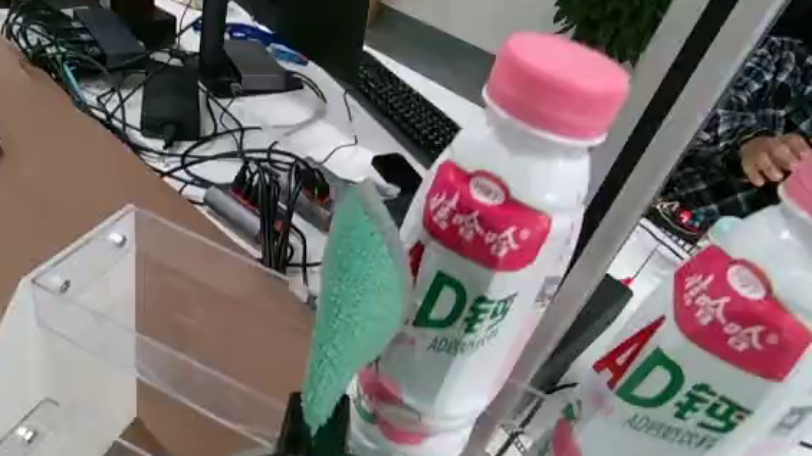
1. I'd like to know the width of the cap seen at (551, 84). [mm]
About 38 mm, judging by the image.
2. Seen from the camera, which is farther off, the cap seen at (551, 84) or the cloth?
It would be the cloth.
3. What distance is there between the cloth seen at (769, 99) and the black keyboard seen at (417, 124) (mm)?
Somewhere around 856 mm.
